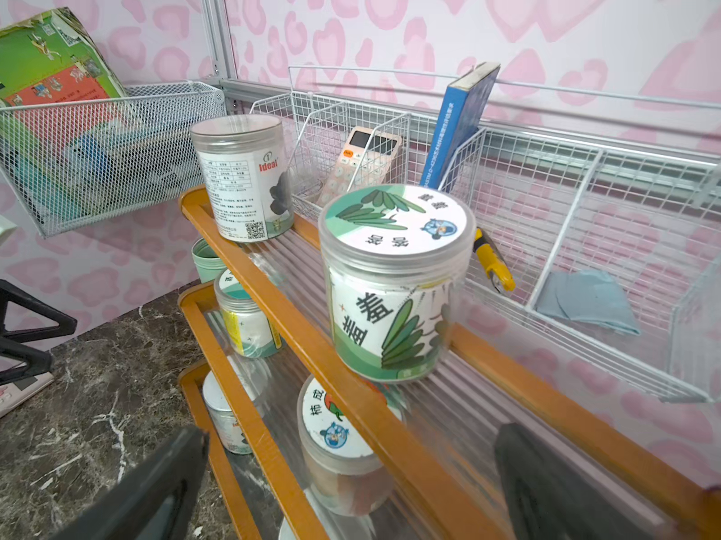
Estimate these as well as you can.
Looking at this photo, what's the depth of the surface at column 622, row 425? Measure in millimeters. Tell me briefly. About 415 mm from the camera.
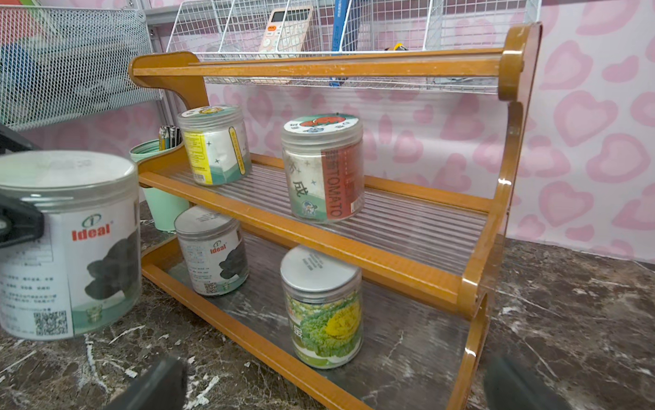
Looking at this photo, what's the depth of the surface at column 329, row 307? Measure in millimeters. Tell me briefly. About 305 mm from the camera.
